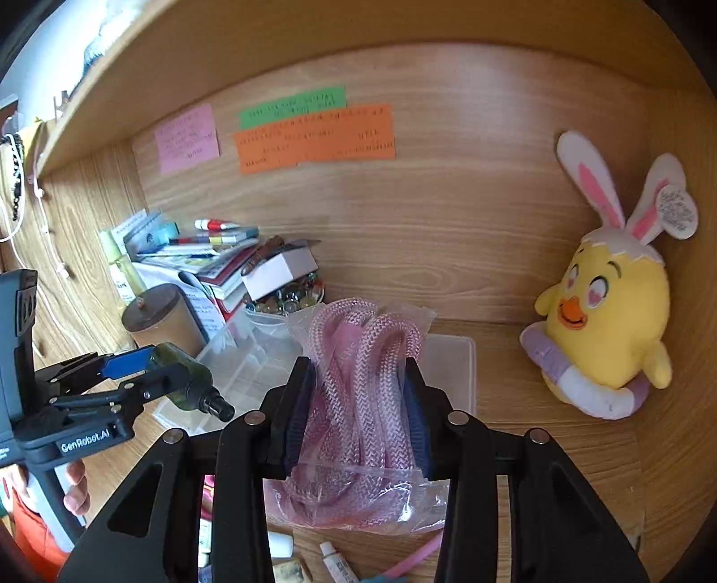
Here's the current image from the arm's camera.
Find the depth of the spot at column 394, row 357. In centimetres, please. ~12.9 cm
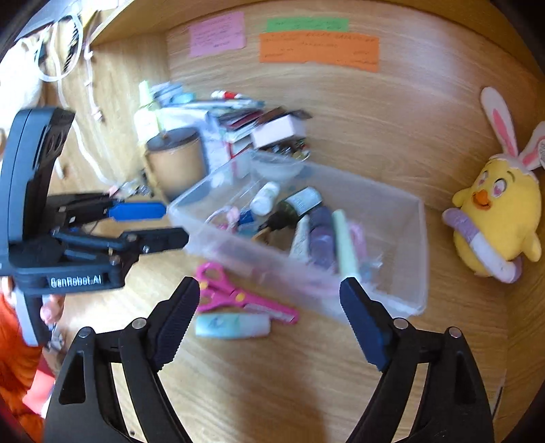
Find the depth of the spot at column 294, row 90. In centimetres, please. ~31.4 cm
